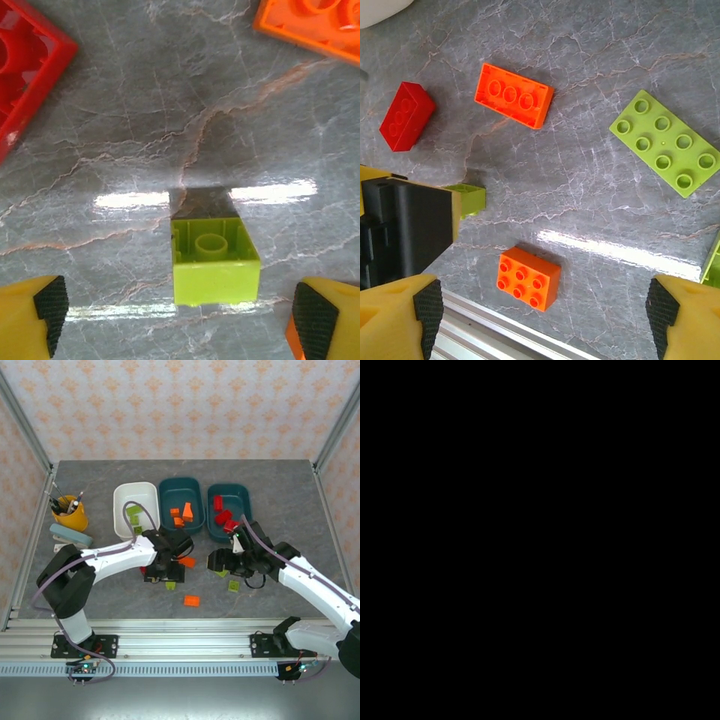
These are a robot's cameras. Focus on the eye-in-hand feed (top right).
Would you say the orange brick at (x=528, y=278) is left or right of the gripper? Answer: Left
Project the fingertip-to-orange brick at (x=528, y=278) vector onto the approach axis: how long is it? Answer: 10.2cm
